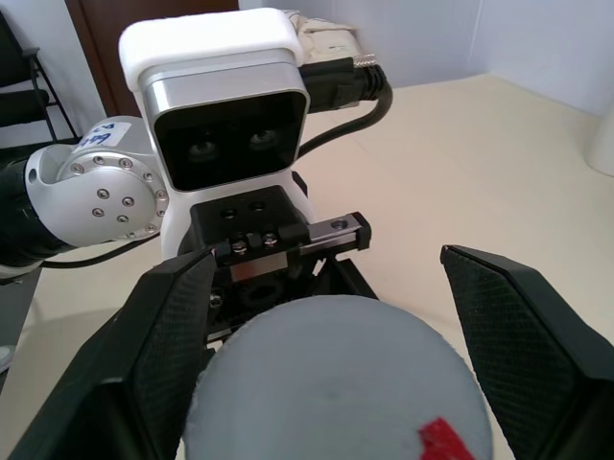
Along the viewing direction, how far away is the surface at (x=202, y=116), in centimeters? 9.9 cm
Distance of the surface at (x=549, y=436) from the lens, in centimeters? 6.2 cm
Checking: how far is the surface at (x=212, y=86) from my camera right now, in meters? 0.096 m
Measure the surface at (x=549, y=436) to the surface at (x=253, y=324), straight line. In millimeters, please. 53 mm
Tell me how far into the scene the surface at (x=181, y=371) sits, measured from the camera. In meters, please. 0.075 m
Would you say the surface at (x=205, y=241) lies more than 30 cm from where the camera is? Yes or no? No
